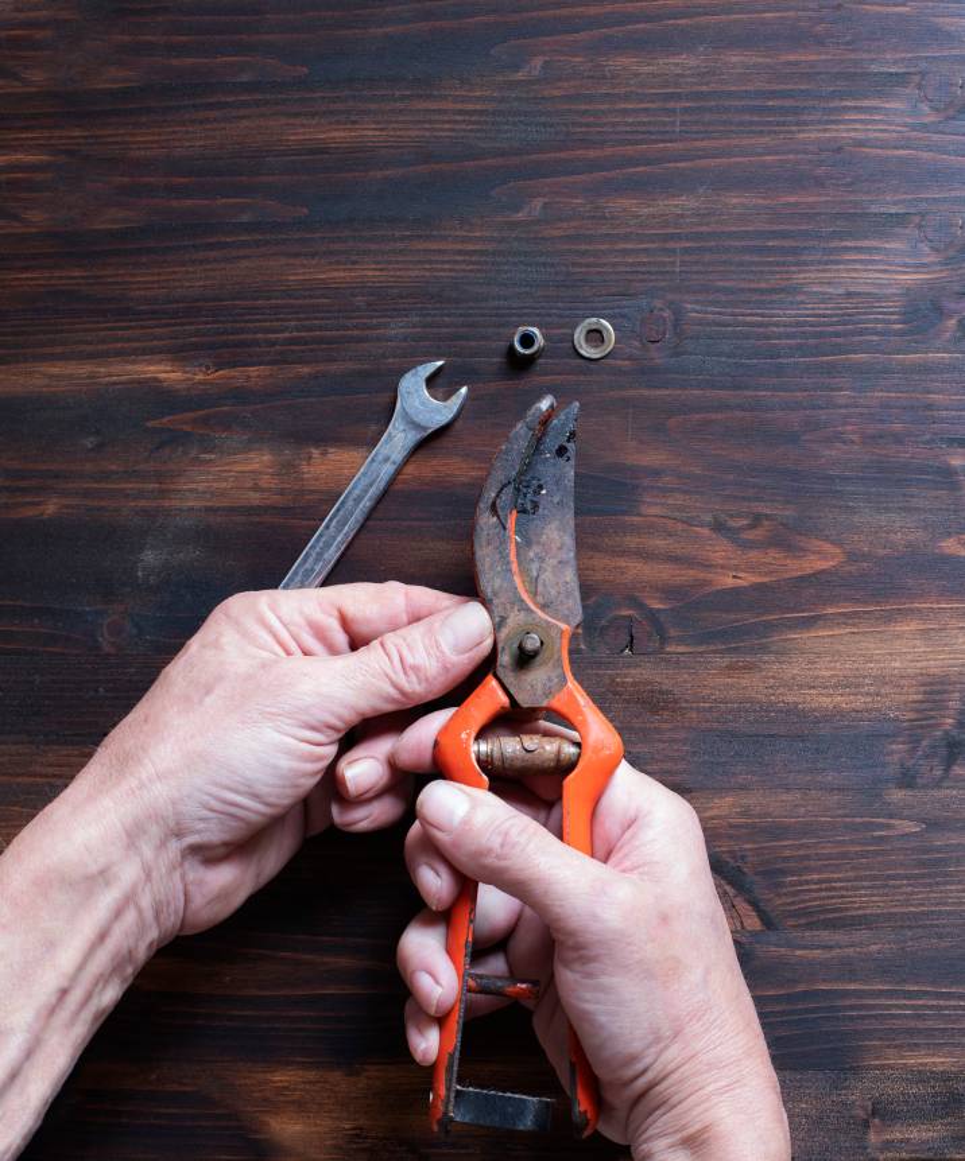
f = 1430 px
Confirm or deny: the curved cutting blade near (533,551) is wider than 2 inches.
No.
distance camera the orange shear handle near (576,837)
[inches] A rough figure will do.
15
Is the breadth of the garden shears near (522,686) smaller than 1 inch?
No.
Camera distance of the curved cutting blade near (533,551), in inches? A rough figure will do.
16
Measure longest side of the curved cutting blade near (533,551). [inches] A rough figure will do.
3
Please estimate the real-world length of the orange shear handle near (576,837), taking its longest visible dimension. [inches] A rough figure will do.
5
